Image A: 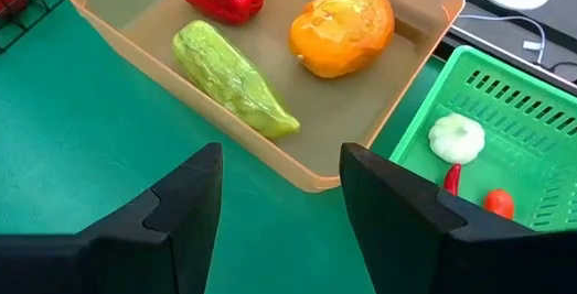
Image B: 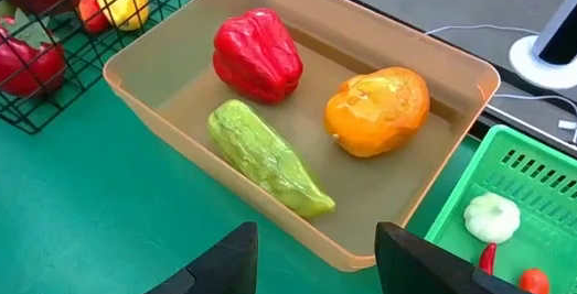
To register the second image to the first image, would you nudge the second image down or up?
up
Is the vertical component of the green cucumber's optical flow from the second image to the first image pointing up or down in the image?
up
